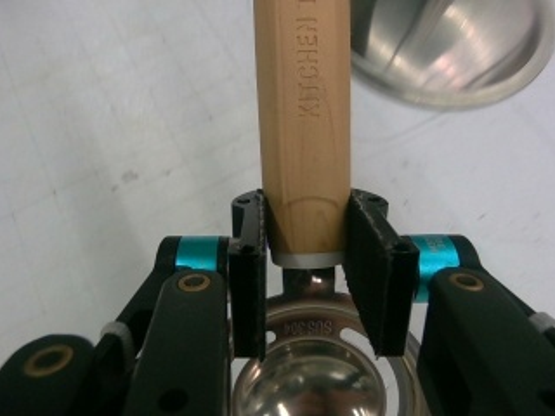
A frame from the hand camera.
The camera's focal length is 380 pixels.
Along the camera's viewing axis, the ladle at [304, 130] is 9.5 cm out.
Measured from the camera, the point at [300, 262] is 9.9 cm away.
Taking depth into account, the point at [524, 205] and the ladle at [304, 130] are 16.0 cm apart.
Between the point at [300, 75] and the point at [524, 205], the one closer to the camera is the point at [300, 75].
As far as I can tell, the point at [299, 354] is 8.8 cm from the camera.
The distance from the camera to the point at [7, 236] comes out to 19.2 cm.
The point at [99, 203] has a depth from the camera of 19.6 cm.
